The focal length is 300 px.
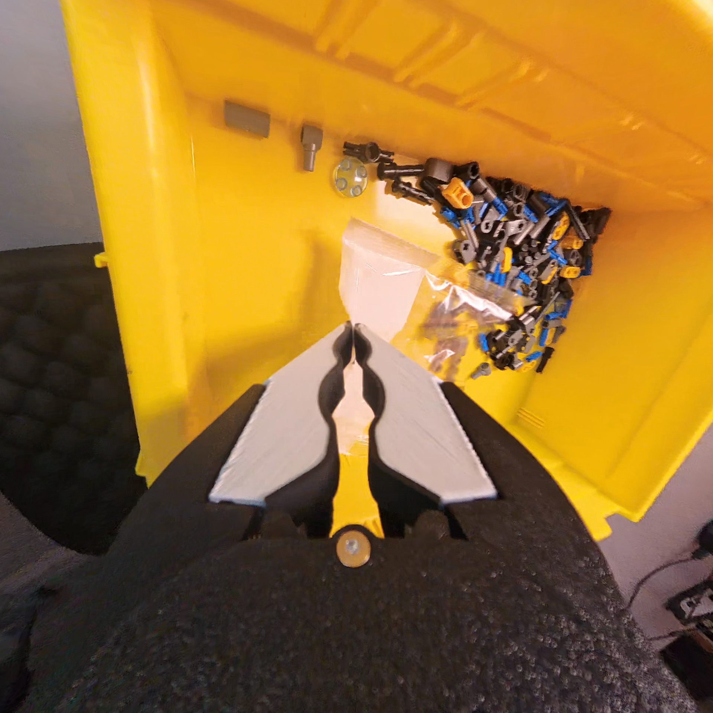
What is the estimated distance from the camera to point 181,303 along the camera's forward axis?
0.096 meters

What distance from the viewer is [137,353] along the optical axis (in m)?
0.093

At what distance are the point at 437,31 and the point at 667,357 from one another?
0.228 m

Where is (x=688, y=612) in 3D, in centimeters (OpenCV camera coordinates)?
(65.3, 50.3, 58.8)

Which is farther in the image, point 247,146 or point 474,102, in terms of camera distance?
point 247,146

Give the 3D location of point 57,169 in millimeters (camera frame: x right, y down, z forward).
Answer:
(-121, -76, 121)

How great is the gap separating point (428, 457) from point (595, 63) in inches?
4.19

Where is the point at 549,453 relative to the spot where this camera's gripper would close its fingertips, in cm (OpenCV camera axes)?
(16.3, 9.6, 10.0)

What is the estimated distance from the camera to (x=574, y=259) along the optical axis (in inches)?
8.22

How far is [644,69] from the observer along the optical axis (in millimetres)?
75

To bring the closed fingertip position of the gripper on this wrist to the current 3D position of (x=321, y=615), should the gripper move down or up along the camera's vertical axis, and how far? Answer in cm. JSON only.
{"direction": "down", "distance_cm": 5.3}

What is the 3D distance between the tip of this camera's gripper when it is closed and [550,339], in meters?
0.181

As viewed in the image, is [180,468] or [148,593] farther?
[180,468]

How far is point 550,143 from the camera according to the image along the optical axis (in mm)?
118

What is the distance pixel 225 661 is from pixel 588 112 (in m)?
0.159

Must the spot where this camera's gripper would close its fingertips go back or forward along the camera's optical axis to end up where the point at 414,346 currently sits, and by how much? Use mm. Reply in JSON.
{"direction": "forward", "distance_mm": 34}

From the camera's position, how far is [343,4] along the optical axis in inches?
2.54

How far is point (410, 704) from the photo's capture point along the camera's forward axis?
0.037 m

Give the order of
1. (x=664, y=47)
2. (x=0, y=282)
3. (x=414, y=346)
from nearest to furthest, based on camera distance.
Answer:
1. (x=664, y=47)
2. (x=0, y=282)
3. (x=414, y=346)

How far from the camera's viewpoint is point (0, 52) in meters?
0.104

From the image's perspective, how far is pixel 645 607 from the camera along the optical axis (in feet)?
1.752

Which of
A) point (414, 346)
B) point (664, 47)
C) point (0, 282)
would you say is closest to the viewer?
point (664, 47)

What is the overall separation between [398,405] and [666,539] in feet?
1.856

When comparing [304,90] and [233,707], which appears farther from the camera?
[304,90]

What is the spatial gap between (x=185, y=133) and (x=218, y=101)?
1.8cm

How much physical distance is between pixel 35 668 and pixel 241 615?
5.828 ft

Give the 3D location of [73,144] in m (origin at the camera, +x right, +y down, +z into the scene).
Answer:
(-0.113, -0.084, 0.119)
